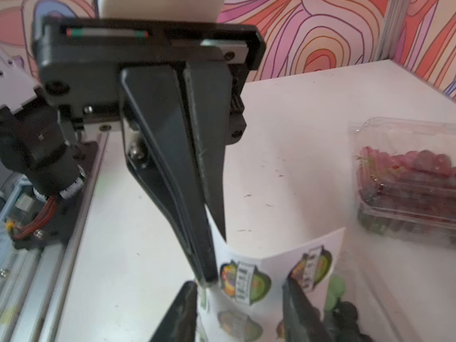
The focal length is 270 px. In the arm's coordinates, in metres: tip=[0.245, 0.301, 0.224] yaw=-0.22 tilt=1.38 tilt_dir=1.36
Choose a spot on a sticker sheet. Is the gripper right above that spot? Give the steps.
Sticker sheet: at (240, 327)
Going straight down, the gripper lands at: (244, 294)
Error right in the image: about -0.002 m
Error up in the image: about -0.002 m
Image right, in the arm's axes = (cos(yaw), sin(yaw)) = (cos(-0.22), sin(-0.22)) = (0.976, -0.218)
Image up, in the arm's axes = (-sin(yaw), cos(yaw)) = (0.218, 0.976)
Move = error right * image right + error up * image up = -0.002 * (0.976, -0.218) + (-0.002) * (0.218, 0.976) = (-0.002, -0.002) m
Goal = tip + move = (0.245, 0.301) + (-0.002, -0.002) = (0.243, 0.299) m
Distance to move = sqrt((-0.002)^2 + (-0.002)^2) = 0.003 m
Lined up (within 0.02 m)? 0.003 < 0.02, so yes
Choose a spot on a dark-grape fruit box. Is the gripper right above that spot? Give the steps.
Dark-grape fruit box: at (453, 187)
Going straight down, the gripper lands at: (244, 294)
Error right in the image: about 0.249 m
Error up in the image: about 0.182 m
Image right, in the arm's axes = (cos(yaw), sin(yaw)) = (cos(-0.22), sin(-0.22)) = (0.976, -0.218)
Image up, in the arm's axes = (-sin(yaw), cos(yaw)) = (0.218, 0.976)
Move = error right * image right + error up * image up = 0.249 * (0.976, -0.218) + 0.182 * (0.218, 0.976) = (0.283, 0.123) m
Goal = tip + move = (0.245, 0.301) + (0.283, 0.123) = (0.528, 0.424) m
Distance to move = sqrt(0.283^2 + 0.123^2) = 0.309 m
Lined up (within 0.02 m)? 0.309 >= 0.02, so no
